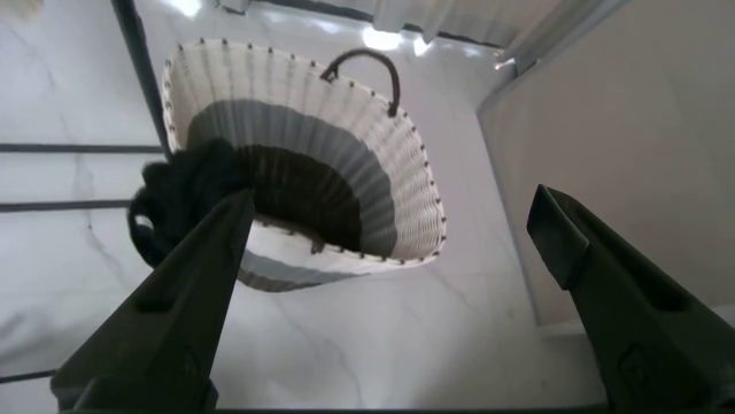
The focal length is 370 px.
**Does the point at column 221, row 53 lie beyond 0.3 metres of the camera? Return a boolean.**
True

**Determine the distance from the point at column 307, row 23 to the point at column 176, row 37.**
Around 0.412 metres.

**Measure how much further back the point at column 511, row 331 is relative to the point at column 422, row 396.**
Around 0.153 metres.

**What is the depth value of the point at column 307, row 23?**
Around 1.248 metres.

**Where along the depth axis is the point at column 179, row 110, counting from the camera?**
Around 0.589 metres.

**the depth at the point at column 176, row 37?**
Around 1.073 metres.

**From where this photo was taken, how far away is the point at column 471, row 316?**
Around 1.087 metres.

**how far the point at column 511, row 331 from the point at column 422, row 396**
Around 0.351 metres.

